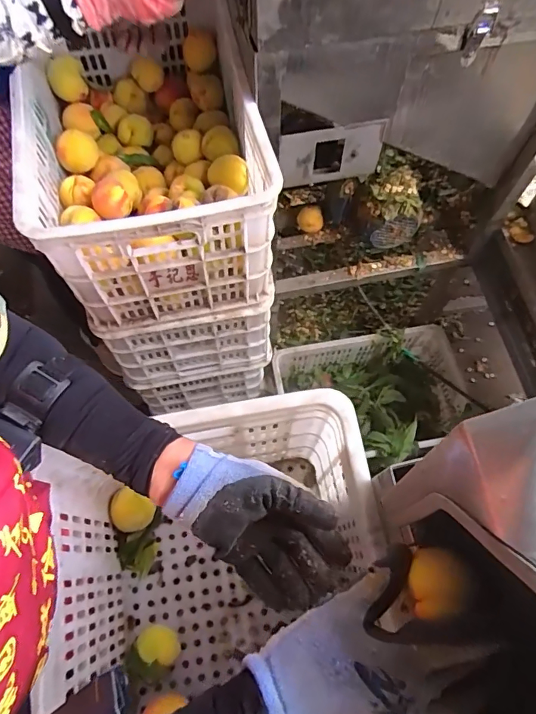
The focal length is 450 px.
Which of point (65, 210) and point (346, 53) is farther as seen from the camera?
point (65, 210)

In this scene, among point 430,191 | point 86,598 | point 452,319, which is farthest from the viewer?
point 452,319

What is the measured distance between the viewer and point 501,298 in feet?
4.297

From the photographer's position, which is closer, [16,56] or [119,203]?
[16,56]

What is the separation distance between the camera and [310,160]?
0.871 m

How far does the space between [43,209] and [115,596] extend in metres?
0.566

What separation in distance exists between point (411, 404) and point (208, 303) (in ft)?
2.852

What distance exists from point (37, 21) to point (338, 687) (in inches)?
27.99

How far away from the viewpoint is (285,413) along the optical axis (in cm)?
51.6

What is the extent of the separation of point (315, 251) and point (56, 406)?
1.551m

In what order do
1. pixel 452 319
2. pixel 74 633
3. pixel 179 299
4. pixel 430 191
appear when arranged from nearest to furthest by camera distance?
1. pixel 74 633
2. pixel 179 299
3. pixel 430 191
4. pixel 452 319

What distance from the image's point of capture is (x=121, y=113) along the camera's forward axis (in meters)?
0.907

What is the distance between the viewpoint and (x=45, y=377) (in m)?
0.377

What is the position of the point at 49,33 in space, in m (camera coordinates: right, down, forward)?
(-0.254, -0.377, 0.550)

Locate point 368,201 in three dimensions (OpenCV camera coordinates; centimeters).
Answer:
(24.8, -38.2, 113.4)

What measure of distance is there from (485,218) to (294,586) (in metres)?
1.068

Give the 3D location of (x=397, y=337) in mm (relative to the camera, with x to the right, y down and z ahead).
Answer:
(391, -56, 1357)

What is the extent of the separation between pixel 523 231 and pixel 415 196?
32.2 centimetres

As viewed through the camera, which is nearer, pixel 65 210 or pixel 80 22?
pixel 80 22

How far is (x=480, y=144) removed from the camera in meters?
0.910

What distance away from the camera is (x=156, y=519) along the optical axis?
27.19 inches

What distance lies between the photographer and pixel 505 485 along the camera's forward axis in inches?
7.49

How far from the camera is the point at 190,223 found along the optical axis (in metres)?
0.624
